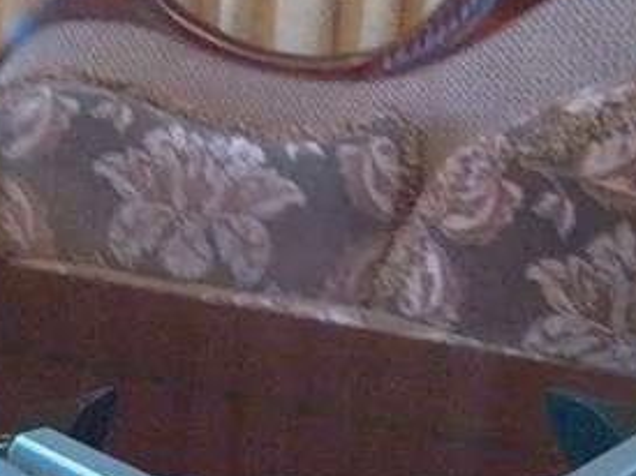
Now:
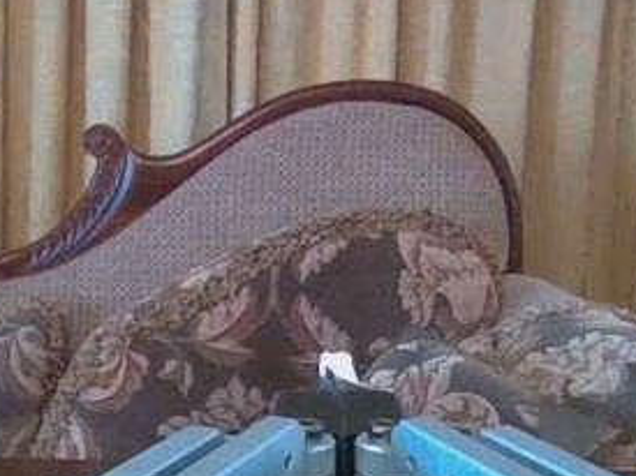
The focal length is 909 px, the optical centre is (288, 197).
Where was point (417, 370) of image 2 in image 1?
out of view
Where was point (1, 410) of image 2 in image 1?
[352, 225]
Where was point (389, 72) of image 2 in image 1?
out of view
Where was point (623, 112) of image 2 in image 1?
out of view
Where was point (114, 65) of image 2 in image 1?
out of view
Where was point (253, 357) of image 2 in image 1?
out of view
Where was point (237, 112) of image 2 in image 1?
out of view
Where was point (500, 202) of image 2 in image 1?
out of view
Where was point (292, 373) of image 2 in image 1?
out of view
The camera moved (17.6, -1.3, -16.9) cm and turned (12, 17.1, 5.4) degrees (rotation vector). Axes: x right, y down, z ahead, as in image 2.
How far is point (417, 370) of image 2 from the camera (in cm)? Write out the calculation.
In image 1: out of view, so can't triangulate
Estimated depth: about 111.5 cm
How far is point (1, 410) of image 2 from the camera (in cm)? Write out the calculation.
In image 1: (352, 225)
Lens distortion: small
Without the rotation = (352, 225) rotated by (-12, -17.1, -5.4) degrees = (86, 431)
Disparity in x = 86 - 1 = 85 px
Pixels from centre = 86 - 288 = -202 px
Depth = (focal length * move right - pixels from centre * move ahead) / disparity = (909 * 17.6 - (-202) * (-16.9)) / 85 = (15998.4 - 3413.8) / 85 = 12584.6 / 85 = 148.1 cm
